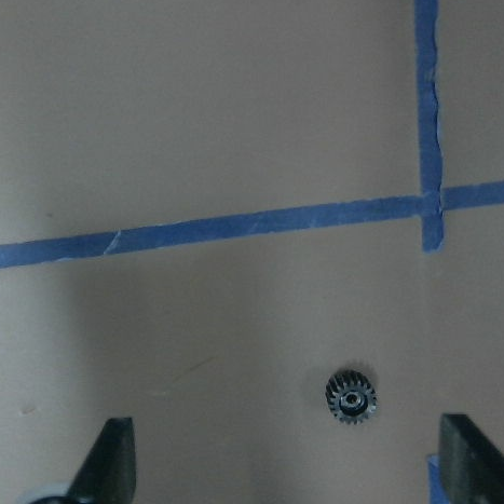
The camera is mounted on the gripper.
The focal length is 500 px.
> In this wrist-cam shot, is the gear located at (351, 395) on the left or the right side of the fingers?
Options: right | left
right
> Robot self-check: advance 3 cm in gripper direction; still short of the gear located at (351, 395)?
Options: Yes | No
Yes
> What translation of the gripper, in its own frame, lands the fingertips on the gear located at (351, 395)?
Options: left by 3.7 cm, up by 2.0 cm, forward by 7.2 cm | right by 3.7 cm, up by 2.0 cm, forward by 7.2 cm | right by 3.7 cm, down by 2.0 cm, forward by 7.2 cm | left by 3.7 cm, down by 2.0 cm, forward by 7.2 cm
right by 3.7 cm, down by 2.0 cm, forward by 7.2 cm
